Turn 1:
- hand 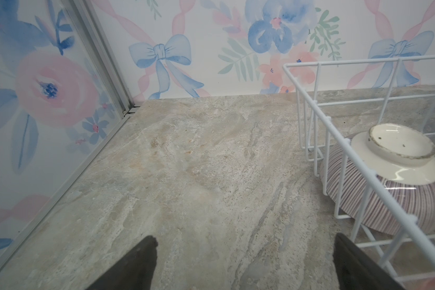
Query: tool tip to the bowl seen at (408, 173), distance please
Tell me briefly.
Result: Approximately 14.8 cm.
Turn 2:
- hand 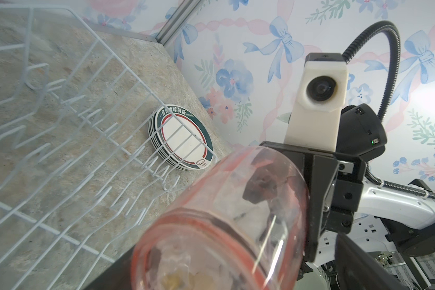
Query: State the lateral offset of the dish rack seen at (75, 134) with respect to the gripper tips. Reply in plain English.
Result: 26.9 cm to the left to line up with the dish rack seen at (75, 134).
